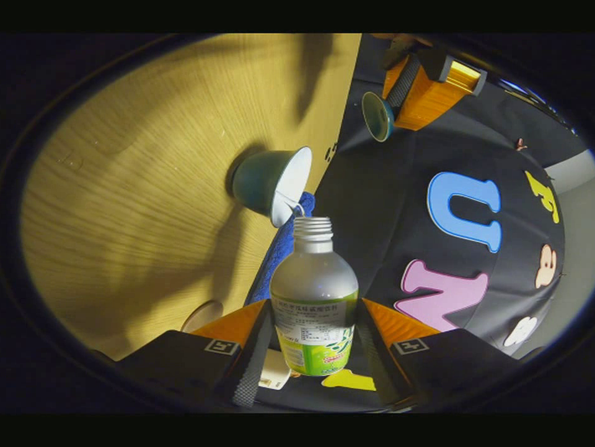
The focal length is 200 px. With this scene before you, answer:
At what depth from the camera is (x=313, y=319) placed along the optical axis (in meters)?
0.104

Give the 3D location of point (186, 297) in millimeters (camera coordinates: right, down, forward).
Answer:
(-91, 66, 132)

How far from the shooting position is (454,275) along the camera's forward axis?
393 millimetres

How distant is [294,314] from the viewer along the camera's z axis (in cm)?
10.8

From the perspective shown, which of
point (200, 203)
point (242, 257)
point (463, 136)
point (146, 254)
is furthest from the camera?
point (463, 136)

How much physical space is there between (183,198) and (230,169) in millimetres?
44

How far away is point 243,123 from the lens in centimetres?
11.0

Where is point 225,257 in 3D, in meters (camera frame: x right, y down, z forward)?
(-0.072, 0.038, 0.183)

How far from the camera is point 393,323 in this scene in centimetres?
8.9

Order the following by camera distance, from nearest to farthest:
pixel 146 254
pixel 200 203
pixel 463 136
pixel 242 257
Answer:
pixel 146 254
pixel 200 203
pixel 242 257
pixel 463 136

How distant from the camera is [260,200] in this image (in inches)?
4.74

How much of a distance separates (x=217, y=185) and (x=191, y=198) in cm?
2.5

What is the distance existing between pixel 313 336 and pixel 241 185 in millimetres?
118

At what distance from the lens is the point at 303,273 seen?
0.112 meters

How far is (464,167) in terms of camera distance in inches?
16.37

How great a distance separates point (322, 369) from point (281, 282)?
0.283ft

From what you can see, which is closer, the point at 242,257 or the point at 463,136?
the point at 242,257

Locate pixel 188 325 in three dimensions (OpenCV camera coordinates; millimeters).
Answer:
(-104, 104, 139)

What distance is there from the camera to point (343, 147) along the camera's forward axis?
562 millimetres

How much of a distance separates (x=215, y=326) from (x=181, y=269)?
51 millimetres

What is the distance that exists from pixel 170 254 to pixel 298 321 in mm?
91

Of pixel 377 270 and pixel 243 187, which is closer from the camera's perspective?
pixel 243 187

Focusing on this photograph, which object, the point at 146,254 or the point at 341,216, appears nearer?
the point at 146,254
